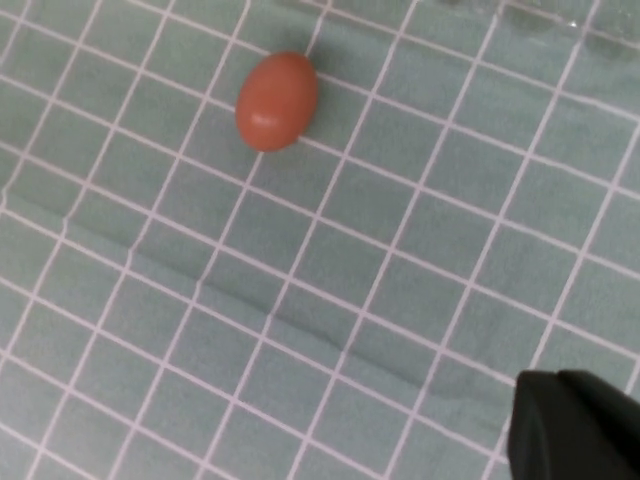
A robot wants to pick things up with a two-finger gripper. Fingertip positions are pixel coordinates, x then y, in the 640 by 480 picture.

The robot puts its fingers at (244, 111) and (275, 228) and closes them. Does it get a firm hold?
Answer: No

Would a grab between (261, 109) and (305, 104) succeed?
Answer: No

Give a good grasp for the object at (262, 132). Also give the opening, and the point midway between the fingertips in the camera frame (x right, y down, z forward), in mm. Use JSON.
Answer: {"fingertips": [[230, 109], [338, 110]], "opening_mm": 65, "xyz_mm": [-20, -84, 358]}

